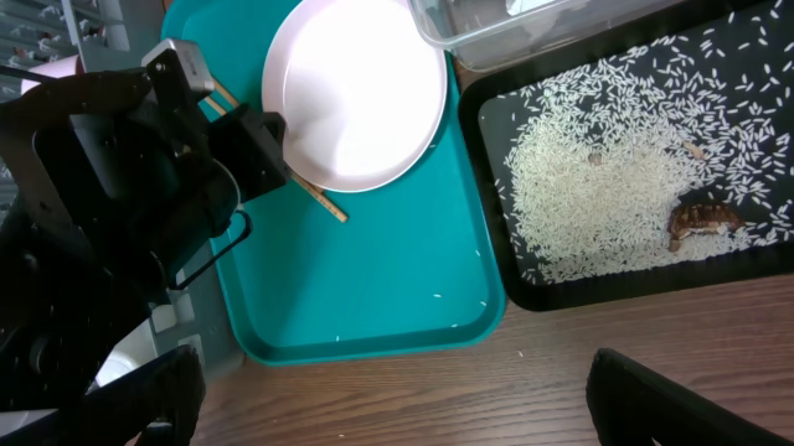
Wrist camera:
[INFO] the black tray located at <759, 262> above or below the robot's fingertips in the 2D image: Above
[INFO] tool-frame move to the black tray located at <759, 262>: Right 10 in, then down 3 in, then forward 7 in
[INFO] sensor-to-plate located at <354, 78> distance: 15 in
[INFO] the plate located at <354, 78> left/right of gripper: Left
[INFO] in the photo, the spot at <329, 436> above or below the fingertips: Below
